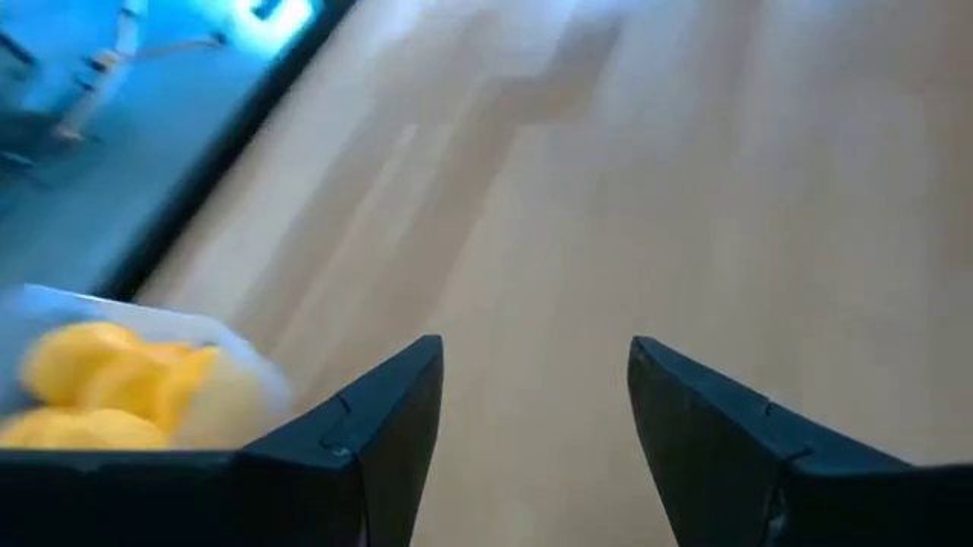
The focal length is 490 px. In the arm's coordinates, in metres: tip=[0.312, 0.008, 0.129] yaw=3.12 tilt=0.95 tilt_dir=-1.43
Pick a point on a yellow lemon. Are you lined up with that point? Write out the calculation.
Yellow lemon: at (72, 350)
Spot straight below the gripper: (585, 486)
Offset right in the picture ≈ -0.279 m
Offset up in the picture ≈ 0.074 m
Picture right, in the arm's axes = (cos(yaw), sin(yaw)) = (cos(3.12), sin(3.12)) = (-1.000, 0.022)
Picture up, in the arm's axes = (-sin(yaw), cos(yaw)) = (-0.022, -1.000)
Move = offset right × picture right + offset up × picture up = -0.279 × (-1.000, 0.022) + 0.074 × (-0.022, -1.000) = (0.277, -0.080) m
Goal = tip + move = (0.312, 0.008) + (0.277, -0.080) = (0.589, -0.072) m
Distance to move = √(0.277² + (-0.080)²) = 0.288 m
Lined up (within 0.02 m)? 0.288 ≥ 0.02, so no
